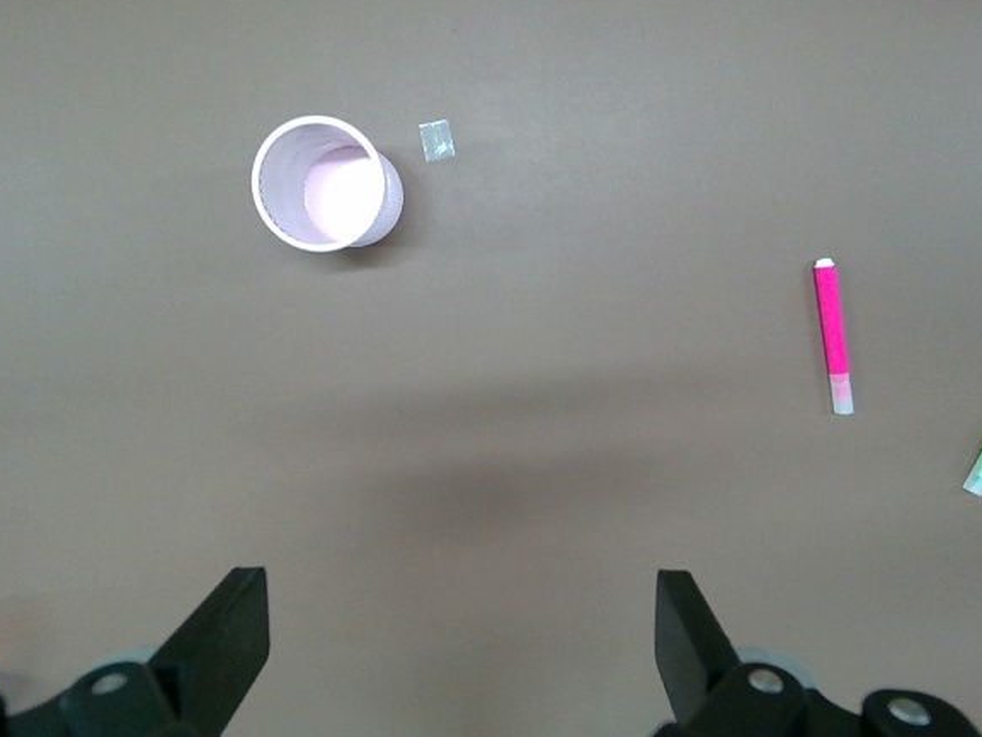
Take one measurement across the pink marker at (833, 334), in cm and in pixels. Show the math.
Physical size ~ 13.7 cm
Opposite edges: (823, 259), (845, 414)
Size in pixels = sqrt((845 - 823)**2 + (414 - 259)**2) = 157 px
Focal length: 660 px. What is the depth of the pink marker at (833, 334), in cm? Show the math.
Depth = focal length * physical size / size in pixels = 660 * 13.7 / 157 = 57.6 cm
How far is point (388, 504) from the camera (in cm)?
58.0
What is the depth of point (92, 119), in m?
0.52
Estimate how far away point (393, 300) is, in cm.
54.9
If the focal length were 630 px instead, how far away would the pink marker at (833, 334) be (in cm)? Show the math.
Depth = focal length * physical size / size in pixels = 630 * 13.7 / 157 = 55.0 cm
